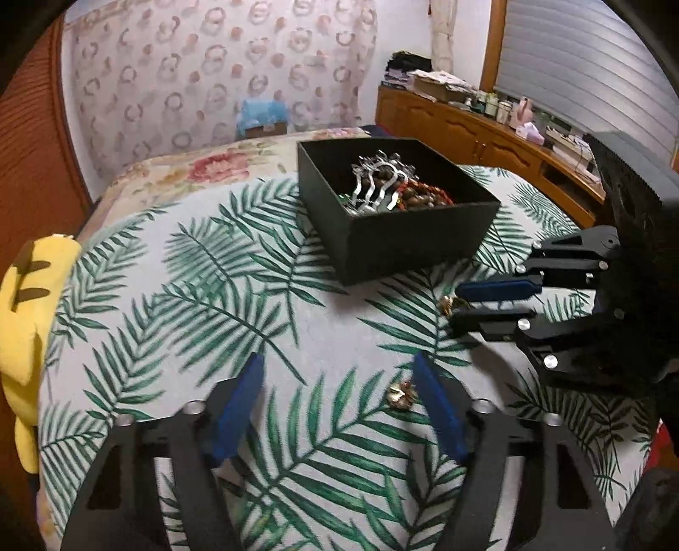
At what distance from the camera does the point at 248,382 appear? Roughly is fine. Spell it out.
Ten centimetres
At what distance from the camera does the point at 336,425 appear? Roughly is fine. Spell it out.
Twelve centimetres
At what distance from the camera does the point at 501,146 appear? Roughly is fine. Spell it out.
One hundred three centimetres
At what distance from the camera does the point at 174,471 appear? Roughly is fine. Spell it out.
Four centimetres
